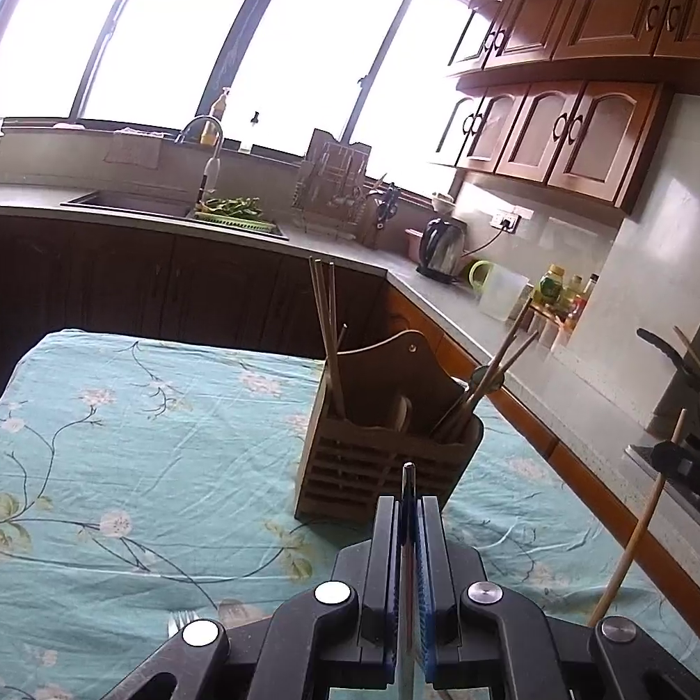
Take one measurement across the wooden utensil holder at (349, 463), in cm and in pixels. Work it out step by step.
Real span ≈ 15.2 cm
Edge pixels: (304, 444), (456, 485)
Span in the image = sqrt((456 - 304)^2 + (485 - 444)^2) = 157 px
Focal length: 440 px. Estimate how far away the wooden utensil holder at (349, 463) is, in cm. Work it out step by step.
Depth = focal length * real span / span in the image = 440 * 15.2 / 157 = 42.6 cm
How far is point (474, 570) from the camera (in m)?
0.09
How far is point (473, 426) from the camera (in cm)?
41.2
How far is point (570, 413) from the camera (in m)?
0.83
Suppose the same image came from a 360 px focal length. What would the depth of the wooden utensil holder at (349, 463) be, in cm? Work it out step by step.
Depth = focal length * real span / span in the image = 360 * 15.2 / 157 = 34.9 cm
